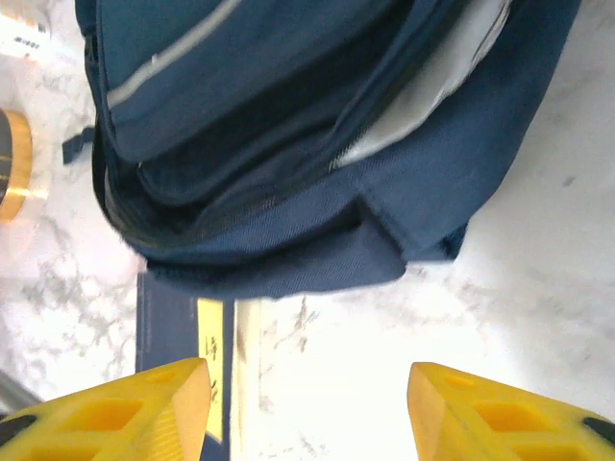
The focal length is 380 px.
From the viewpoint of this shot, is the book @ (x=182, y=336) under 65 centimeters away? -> yes
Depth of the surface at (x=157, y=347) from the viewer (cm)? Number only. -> 30.2
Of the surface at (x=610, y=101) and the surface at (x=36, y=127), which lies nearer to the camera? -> surface at (x=610, y=101)
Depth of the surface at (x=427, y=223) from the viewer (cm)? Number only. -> 15.6
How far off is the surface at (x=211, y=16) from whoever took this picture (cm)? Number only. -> 19.0
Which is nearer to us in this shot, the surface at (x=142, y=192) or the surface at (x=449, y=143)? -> surface at (x=449, y=143)
